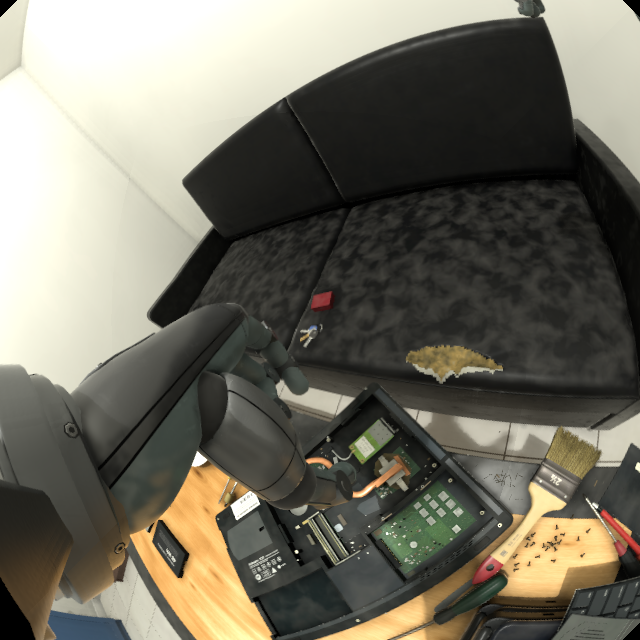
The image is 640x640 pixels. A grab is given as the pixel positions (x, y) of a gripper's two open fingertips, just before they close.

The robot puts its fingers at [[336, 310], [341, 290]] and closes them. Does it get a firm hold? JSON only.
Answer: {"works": false, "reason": "misses"}

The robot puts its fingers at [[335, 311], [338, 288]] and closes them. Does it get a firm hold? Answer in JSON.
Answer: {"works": false, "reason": "slips"}

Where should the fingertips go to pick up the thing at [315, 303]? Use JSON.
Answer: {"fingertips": [[321, 317], [326, 290]]}

